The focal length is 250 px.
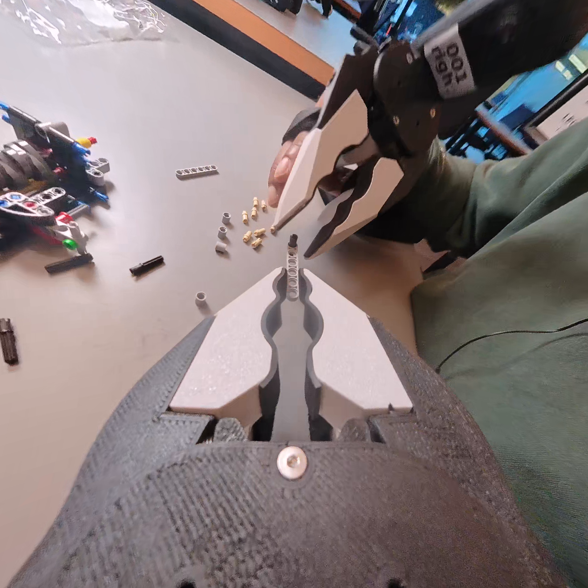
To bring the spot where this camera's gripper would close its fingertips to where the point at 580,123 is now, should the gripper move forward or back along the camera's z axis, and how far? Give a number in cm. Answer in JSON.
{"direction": "forward", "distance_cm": 10.9}

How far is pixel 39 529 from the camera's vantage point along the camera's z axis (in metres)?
0.100

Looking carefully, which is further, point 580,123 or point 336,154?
point 580,123

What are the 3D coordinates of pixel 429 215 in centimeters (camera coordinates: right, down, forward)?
(18.4, -10.7, 33.6)

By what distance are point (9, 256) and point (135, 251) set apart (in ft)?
0.208

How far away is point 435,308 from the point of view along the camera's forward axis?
0.259m

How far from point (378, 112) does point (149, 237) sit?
192 millimetres

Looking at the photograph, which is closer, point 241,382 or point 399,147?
point 241,382

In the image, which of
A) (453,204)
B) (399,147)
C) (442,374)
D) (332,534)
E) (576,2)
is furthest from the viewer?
(453,204)

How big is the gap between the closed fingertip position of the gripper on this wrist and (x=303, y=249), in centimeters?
11.6

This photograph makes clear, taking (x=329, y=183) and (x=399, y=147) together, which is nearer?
(x=399, y=147)

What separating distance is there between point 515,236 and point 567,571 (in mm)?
238

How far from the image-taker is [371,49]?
0.527 feet

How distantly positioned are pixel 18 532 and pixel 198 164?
286 mm

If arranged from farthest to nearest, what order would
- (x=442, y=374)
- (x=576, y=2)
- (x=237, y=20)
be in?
(x=237, y=20) → (x=442, y=374) → (x=576, y=2)

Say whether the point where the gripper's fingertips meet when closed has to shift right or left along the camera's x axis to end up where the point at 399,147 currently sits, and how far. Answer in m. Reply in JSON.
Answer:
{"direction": "right", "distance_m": 0.080}

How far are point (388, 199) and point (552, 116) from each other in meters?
0.652

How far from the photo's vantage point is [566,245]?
0.663 feet

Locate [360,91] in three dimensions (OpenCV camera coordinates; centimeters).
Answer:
(4.4, -13.3, 16.2)

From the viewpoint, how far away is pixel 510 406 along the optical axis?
0.175 m

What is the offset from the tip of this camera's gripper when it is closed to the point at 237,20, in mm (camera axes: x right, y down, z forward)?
(-103, -486, 299)

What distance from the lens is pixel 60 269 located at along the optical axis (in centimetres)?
15.2

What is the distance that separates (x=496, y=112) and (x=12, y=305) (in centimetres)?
598.0

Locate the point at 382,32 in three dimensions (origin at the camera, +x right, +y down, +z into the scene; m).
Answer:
(1.214, -3.564, 3.367)

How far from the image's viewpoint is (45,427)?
0.380ft

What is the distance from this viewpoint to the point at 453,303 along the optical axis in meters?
0.247

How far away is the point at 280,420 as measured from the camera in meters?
0.162
